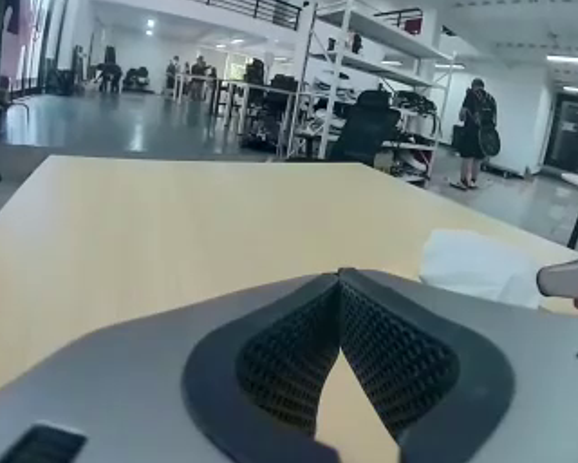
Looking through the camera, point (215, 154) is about 252 cm away.
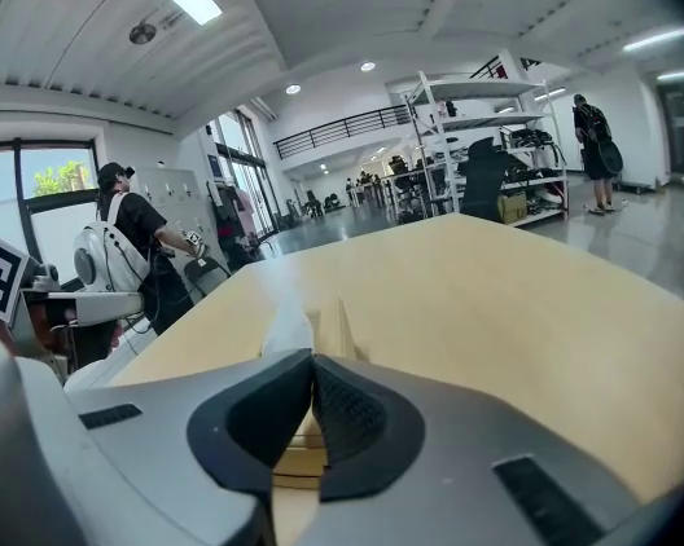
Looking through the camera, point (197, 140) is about 239 cm away.
